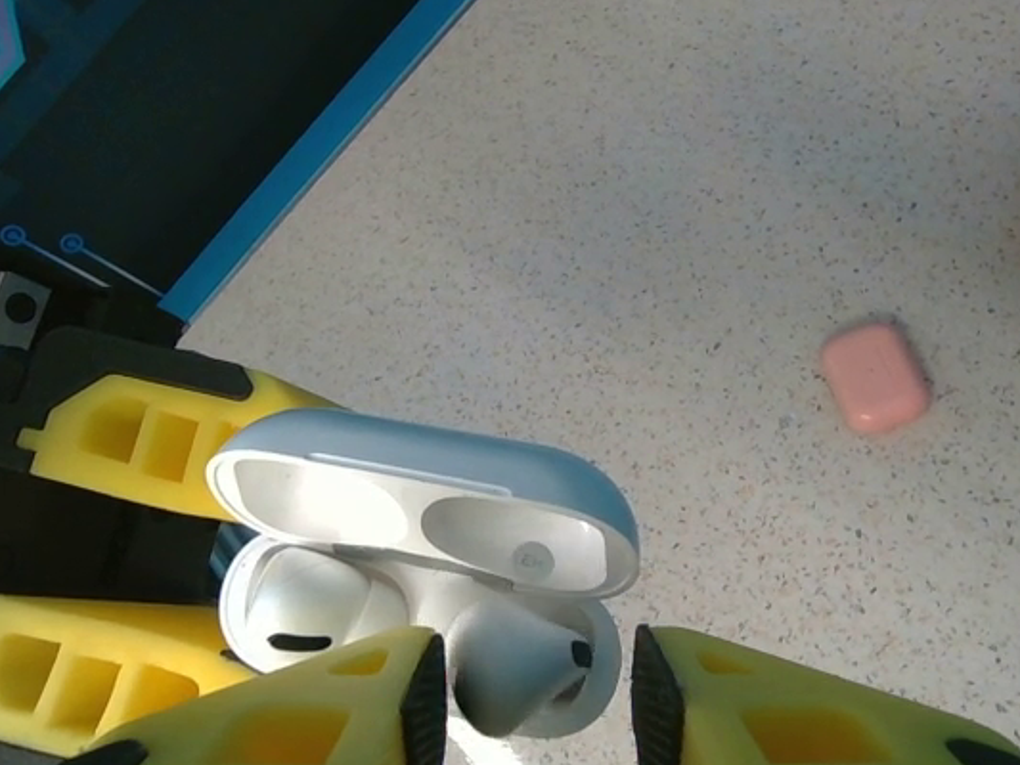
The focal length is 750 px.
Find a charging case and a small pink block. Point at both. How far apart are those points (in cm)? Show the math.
Charging case: at (454, 519), depth ≈ 9.9 cm
Small pink block: at (871, 368), depth ≈ 40.1 cm
Offset across the image ≈ 19.7 cm
Depth offset = 40.1 - 9.9 = 30.2 cm
Straight-line distance = sqrt(offset across the image^2 + depth offset^2) = sqrt(19.7^2 + 30.2^2) = 36.1 cm
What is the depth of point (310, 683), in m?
0.073
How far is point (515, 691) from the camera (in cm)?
9.7
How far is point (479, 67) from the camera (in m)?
0.639
